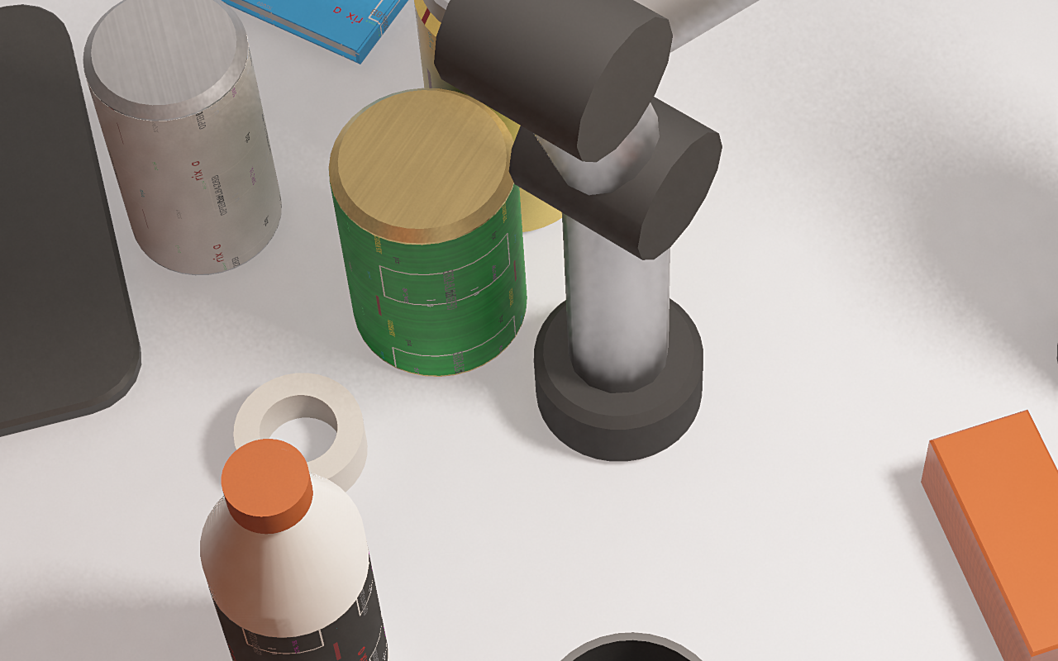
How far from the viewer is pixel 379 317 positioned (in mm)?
1058

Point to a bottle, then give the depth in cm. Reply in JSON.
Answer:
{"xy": [289, 563], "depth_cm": 89.8}

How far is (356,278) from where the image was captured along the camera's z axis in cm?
104.8

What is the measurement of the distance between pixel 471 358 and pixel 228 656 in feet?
0.52

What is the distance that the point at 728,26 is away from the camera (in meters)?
1.18

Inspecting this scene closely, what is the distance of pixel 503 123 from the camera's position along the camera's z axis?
1025 millimetres

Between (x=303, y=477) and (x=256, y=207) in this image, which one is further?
(x=256, y=207)

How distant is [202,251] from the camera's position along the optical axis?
1.10 m

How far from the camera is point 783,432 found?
107.0cm

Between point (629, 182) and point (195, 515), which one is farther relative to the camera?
point (195, 515)

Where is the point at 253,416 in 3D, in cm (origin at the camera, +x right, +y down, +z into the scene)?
(-11.3, 3.5, 106.1)

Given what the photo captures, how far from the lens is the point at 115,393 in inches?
42.58

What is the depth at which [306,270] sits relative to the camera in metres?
1.12

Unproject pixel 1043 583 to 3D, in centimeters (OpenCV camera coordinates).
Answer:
(19.6, 9.6, 98.9)

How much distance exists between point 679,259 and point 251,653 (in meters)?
0.28

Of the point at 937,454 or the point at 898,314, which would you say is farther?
the point at 898,314

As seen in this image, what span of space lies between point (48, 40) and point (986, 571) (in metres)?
0.49

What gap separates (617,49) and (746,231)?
0.33 m
